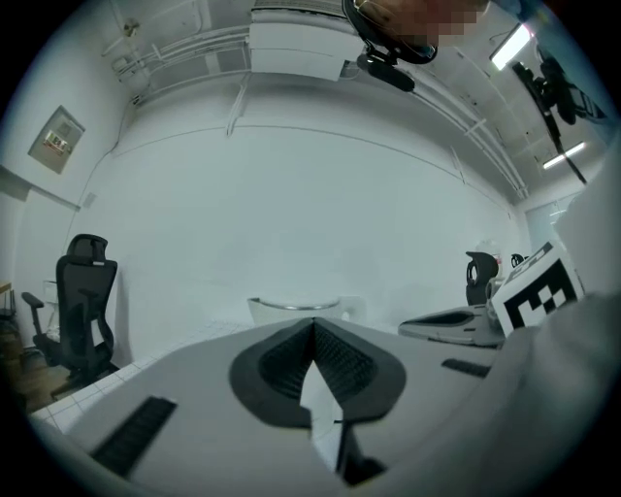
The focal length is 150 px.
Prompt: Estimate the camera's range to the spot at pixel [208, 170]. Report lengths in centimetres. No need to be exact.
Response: 71 cm.

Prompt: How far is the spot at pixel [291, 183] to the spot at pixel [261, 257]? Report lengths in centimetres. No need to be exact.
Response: 44 cm.

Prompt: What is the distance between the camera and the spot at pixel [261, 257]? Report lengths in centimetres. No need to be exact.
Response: 70 cm.

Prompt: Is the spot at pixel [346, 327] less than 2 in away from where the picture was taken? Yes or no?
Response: No.

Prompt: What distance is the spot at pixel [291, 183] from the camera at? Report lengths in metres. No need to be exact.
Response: 0.79 m.

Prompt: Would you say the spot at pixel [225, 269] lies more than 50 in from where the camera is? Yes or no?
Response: No.

